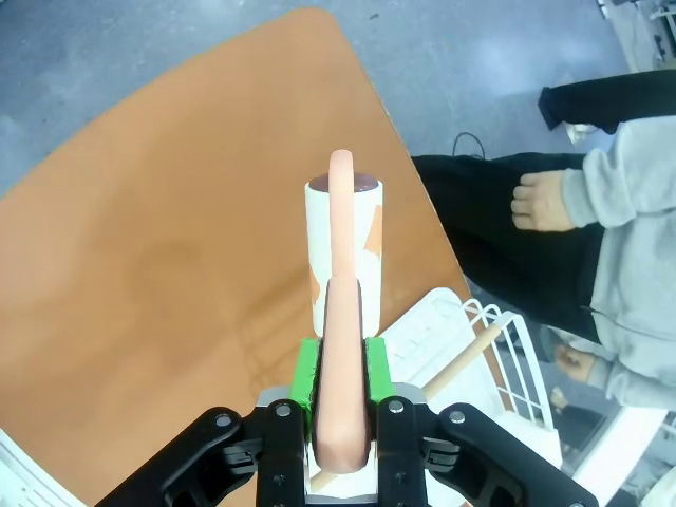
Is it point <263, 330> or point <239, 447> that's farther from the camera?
Point <263, 330> is further.
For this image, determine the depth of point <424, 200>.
Maybe 18.0 inches.
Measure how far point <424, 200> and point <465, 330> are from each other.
7.6 inches
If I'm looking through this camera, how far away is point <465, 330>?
About 20.0 inches.
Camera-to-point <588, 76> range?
That's 69.3 inches.
